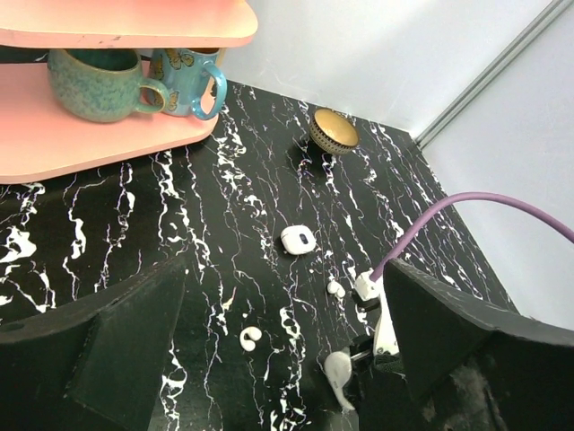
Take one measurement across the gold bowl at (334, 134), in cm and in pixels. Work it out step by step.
Physical size ≈ 10.6 cm
Edges: (314, 114), (351, 151)
Size in pixels = √((351 - 314)² + (151 - 114)²) = 52 px
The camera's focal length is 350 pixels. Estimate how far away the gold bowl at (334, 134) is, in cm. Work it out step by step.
Depth = focal length · physical size / size in pixels = 350 · 10.6 / 52 = 71.3 cm
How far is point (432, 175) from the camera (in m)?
0.927
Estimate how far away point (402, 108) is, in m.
0.934
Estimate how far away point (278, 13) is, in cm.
63.9
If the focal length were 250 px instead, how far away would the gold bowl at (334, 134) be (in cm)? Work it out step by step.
Depth = focal length · physical size / size in pixels = 250 · 10.6 / 52 = 51.0 cm
